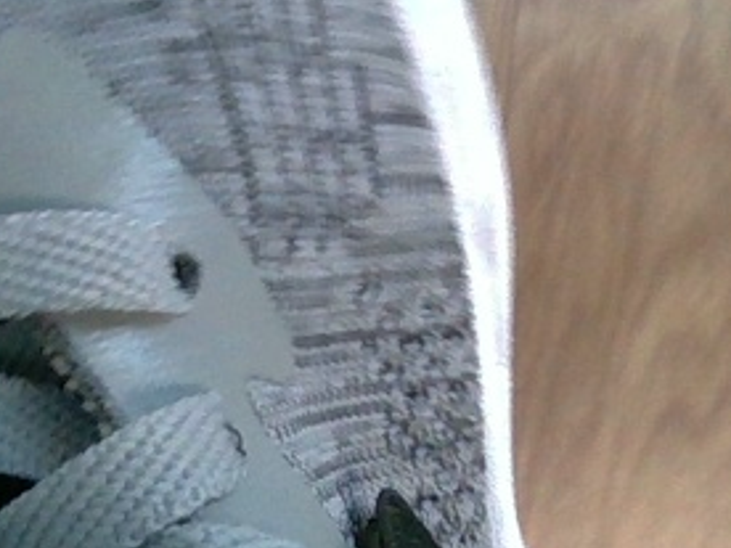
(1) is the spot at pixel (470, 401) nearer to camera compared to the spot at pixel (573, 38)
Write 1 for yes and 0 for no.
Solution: 1
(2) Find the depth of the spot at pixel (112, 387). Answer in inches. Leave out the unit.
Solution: 2.9
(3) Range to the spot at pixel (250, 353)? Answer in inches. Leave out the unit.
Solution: 3.3
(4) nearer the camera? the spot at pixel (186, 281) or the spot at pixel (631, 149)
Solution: spot at pixel (186, 281)
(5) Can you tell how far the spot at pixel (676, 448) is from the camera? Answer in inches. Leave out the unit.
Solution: 11.8
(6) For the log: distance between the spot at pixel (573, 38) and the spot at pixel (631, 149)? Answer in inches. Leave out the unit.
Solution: 1.4
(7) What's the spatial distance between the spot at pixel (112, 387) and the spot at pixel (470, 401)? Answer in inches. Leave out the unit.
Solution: 1.7
